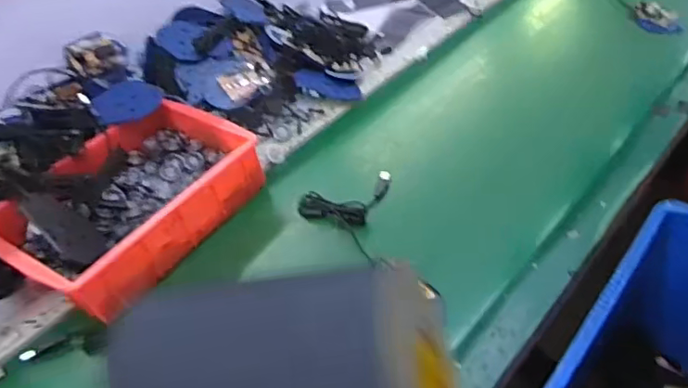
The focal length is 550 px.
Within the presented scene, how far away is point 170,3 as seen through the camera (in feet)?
3.562

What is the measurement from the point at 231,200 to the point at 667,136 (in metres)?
0.624

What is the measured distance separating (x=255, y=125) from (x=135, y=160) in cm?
17.8

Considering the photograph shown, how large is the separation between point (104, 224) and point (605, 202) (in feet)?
2.171

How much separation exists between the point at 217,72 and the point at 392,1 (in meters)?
0.456

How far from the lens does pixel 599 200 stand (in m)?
0.677

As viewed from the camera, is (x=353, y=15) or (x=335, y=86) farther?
(x=353, y=15)

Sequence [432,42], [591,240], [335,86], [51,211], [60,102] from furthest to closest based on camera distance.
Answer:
[432,42] → [335,86] → [60,102] → [51,211] → [591,240]

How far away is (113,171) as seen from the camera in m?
0.803

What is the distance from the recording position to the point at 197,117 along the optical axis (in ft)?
2.711

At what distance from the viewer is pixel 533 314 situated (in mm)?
591

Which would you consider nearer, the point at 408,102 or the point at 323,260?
the point at 323,260

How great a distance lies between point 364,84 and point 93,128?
0.412m

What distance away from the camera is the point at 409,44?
3.340ft

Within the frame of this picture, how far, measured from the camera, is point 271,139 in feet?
2.900

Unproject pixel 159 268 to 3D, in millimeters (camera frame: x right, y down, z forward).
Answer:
(-223, 93, 706)

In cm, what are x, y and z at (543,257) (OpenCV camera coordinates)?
(24.5, 7.8, 64.4)

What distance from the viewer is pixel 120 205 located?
756 millimetres

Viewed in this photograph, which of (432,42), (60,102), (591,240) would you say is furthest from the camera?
(432,42)

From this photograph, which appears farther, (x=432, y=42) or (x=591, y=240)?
(x=432, y=42)

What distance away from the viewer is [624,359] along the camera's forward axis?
819mm

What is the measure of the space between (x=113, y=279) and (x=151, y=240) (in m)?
0.059

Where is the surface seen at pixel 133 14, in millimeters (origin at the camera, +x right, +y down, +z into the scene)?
(-370, -320, 1059)
